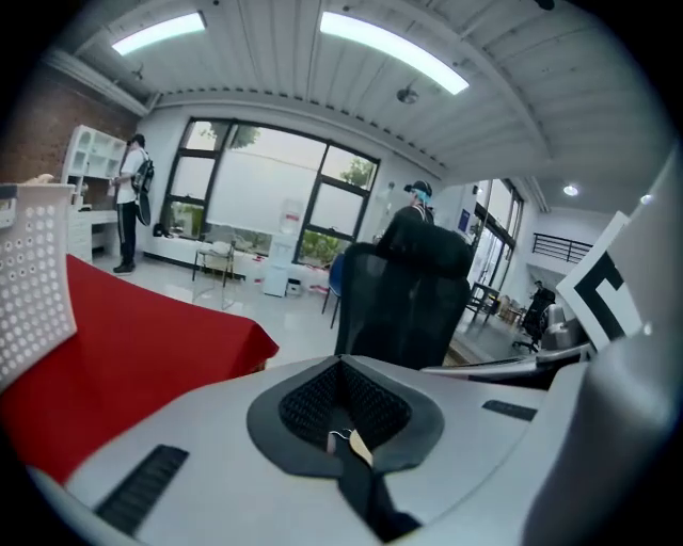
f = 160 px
Prompt: How far does the spot at (378,178) lie from the point of view of this shot? Round it.
Response: Roughly 251 cm

Prompt: Roughly how far is the spot at (411,143) from the spot at (378,178) in the actual scene? Round it.
Response: Roughly 86 cm

Prompt: Estimate how far from the lens the spot at (336,212) is. Round it.
Response: Roughly 271 cm

